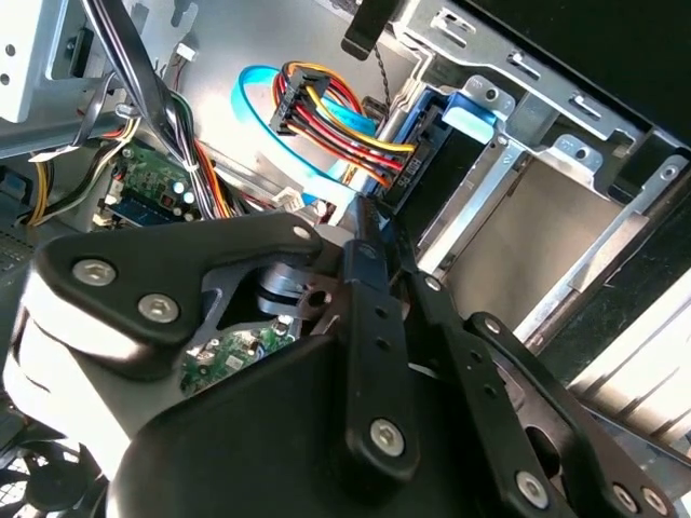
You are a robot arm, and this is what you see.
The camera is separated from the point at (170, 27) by twenty-three centimetres.
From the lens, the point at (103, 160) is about thirty centimetres away.
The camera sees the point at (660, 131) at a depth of twelve centimetres.
